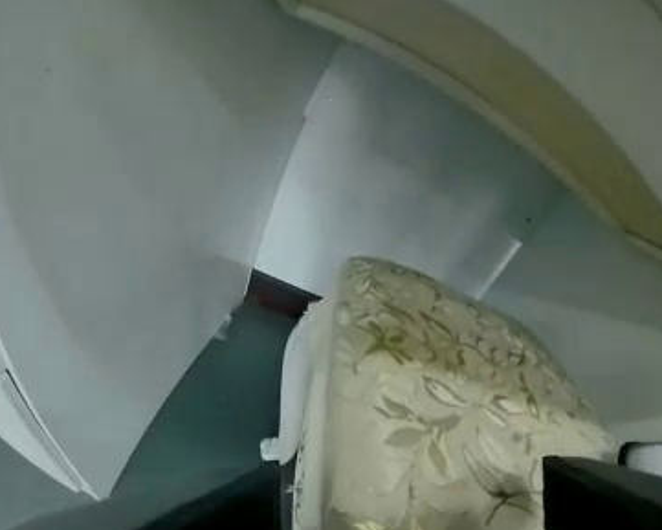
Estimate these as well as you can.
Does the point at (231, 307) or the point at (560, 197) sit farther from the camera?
The point at (231, 307).
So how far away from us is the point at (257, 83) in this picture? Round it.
About 37 cm.
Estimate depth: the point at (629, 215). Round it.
About 21 cm.
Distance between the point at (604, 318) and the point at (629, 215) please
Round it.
About 17 cm.
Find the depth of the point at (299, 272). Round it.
About 79 cm.
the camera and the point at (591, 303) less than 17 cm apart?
No.
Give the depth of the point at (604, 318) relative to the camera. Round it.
About 28 cm.
